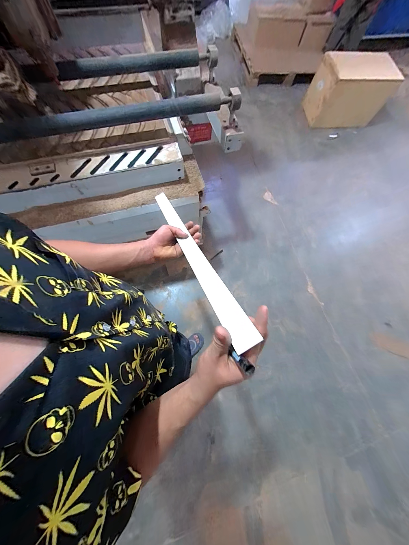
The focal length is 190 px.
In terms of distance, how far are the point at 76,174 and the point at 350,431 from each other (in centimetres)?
211.1

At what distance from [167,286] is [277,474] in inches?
55.37

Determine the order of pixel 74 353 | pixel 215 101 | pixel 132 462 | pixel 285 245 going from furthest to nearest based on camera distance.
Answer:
pixel 285 245
pixel 215 101
pixel 132 462
pixel 74 353

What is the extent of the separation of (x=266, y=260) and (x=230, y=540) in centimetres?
176.4

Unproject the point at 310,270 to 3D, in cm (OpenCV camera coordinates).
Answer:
(94.0, -2.4, 169.2)

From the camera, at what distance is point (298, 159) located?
2012 millimetres

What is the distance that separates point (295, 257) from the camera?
173.0cm

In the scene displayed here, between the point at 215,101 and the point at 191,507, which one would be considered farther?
the point at 191,507

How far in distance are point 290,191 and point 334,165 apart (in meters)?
0.652

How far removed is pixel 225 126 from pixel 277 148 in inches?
52.99

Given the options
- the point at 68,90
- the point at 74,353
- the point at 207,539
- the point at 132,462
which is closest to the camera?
the point at 74,353

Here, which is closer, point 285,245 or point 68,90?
point 68,90

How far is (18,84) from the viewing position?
0.718 metres

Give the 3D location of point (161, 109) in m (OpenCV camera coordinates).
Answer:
(-0.178, -0.682, 0.799)

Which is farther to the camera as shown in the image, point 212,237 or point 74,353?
point 212,237

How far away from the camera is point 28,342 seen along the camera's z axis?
18.6cm

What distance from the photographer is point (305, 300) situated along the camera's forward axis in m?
1.573

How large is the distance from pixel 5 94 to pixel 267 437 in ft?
7.172

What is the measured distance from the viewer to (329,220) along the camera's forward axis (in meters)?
1.845

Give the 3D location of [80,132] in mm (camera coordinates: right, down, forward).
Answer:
(-521, -592, 808)

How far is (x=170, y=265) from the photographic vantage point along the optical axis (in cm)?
157.6

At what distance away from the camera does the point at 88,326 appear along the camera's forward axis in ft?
0.833

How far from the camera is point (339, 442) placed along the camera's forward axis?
1.220 m
